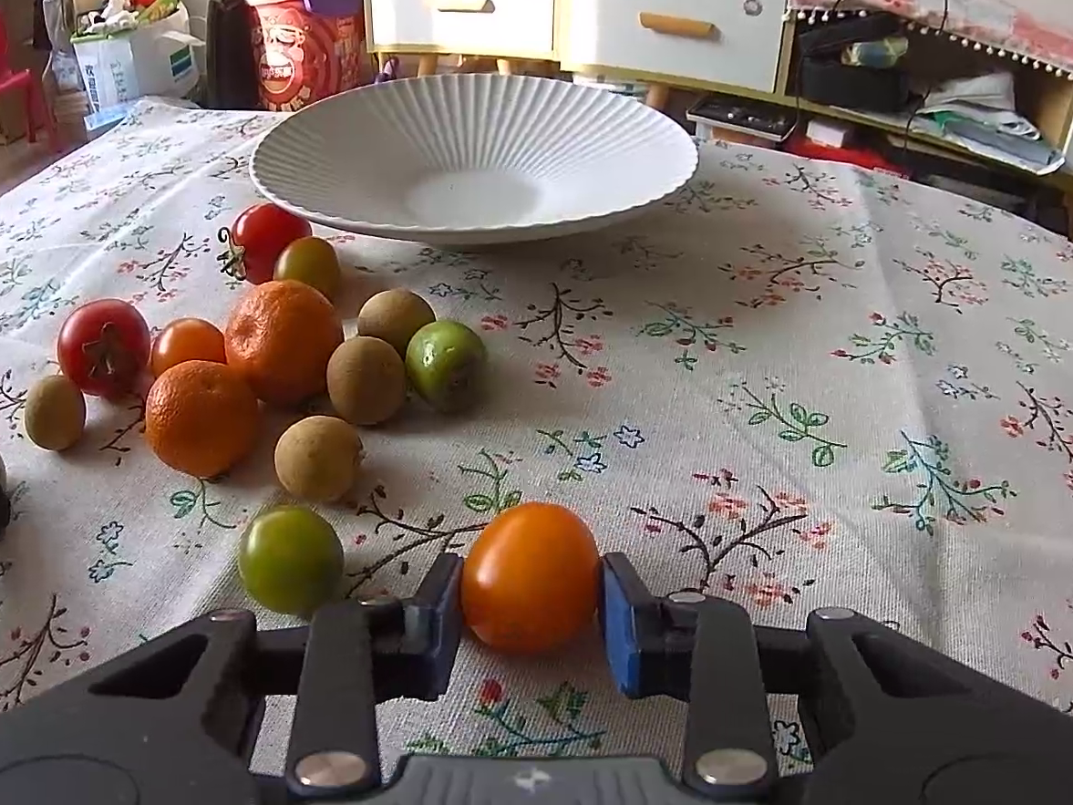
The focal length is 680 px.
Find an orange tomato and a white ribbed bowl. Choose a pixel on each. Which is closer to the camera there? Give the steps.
Orange tomato: pixel (530, 576), depth ≈ 12.1 cm
White ribbed bowl: pixel (470, 161), depth ≈ 34.4 cm
Compare the depths: 12.1 < 34.4
Answer: orange tomato
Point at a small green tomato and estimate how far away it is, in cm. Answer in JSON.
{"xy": [288, 559], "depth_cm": 15.2}
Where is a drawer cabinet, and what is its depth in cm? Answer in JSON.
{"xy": [572, 11], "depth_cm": 98.6}
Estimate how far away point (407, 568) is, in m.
0.169
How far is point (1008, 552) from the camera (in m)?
0.160
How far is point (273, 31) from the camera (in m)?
1.166
